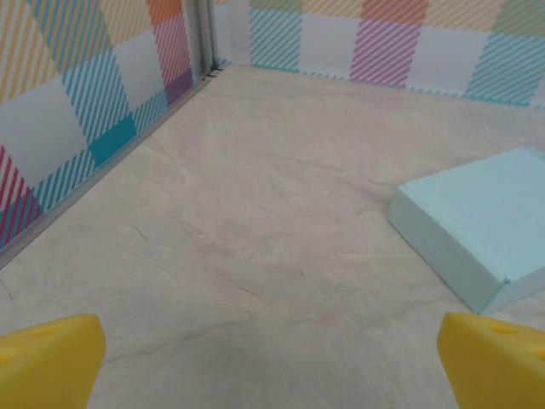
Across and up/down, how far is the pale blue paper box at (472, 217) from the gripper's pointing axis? It's 15.0cm right and 4.3cm down.
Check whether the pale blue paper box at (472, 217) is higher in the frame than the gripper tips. Yes.
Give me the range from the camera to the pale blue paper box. Roughly 24.5cm.
